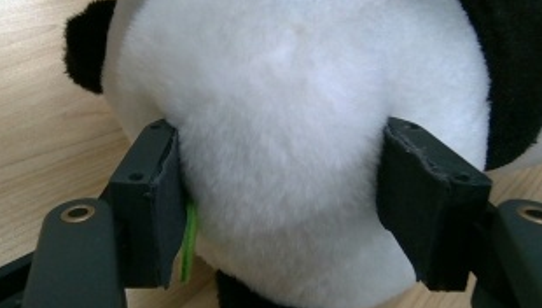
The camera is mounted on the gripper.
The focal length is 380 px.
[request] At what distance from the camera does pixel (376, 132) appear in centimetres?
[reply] 8.9
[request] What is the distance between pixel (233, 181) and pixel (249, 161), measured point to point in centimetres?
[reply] 0.6
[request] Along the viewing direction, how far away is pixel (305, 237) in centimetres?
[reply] 8.8
